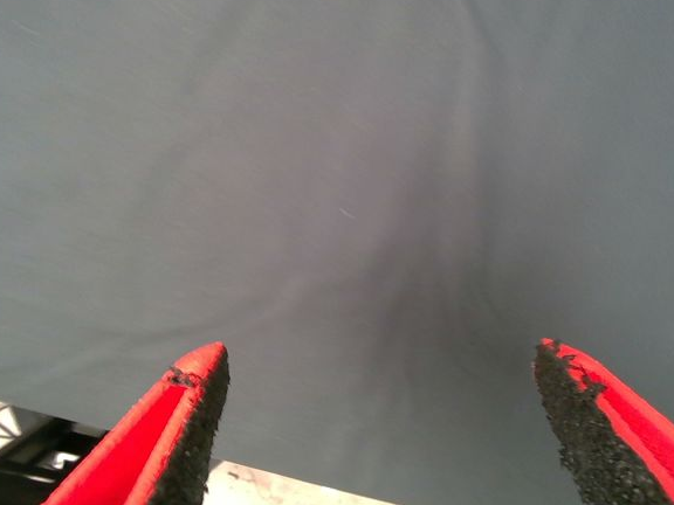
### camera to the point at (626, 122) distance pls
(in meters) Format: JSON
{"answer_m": 0.222}

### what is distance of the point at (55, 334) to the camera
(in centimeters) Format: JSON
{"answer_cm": 23.5}

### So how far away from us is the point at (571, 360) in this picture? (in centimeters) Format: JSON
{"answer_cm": 8.1}

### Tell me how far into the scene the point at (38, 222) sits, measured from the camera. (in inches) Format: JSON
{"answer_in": 8.8}

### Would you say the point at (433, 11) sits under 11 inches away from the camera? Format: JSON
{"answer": true}

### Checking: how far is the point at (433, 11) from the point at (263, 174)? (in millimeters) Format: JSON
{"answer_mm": 114}

